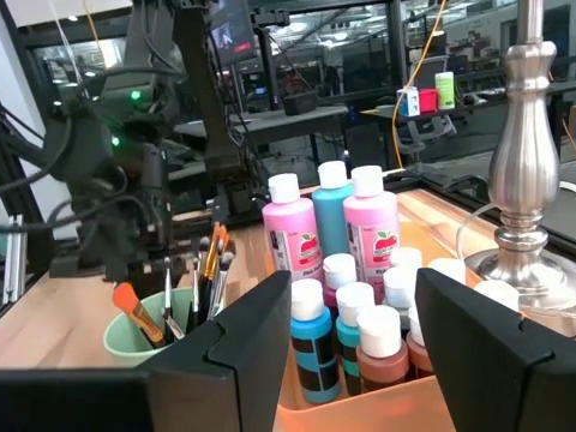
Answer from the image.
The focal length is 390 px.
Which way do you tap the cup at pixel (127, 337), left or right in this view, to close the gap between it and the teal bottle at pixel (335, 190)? right
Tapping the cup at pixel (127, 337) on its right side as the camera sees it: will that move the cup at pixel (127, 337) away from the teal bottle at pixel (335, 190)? yes
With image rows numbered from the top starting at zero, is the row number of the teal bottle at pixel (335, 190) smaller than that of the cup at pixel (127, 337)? yes
